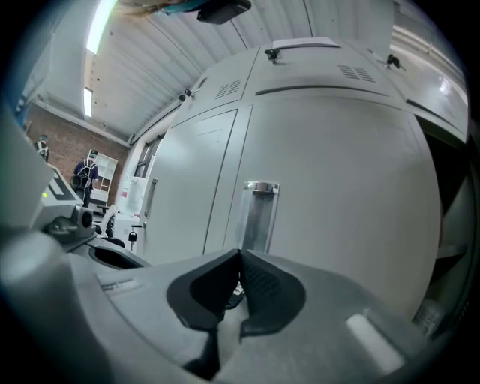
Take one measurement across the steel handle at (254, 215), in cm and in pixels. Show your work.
Physical size ≈ 4.0 cm
Opposite edges: (240, 213), (274, 218)
Size in pixels = √((274 - 240)² + (218 - 213)²) = 34 px
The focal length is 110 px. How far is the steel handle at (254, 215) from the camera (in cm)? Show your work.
Depth = focal length × physical size / size in pixels = 110 × 4.0 / 34 = 12.9 cm
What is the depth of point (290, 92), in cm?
14.5
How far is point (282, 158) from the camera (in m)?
0.128
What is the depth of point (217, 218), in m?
0.148
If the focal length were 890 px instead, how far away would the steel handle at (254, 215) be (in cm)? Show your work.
Depth = focal length × physical size / size in pixels = 890 × 4.0 / 34 = 104.7 cm
